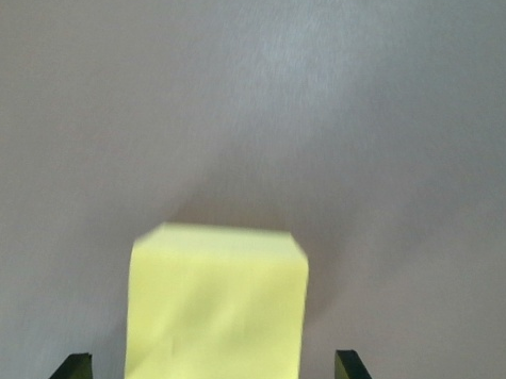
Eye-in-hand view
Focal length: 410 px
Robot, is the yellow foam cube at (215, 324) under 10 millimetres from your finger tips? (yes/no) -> No
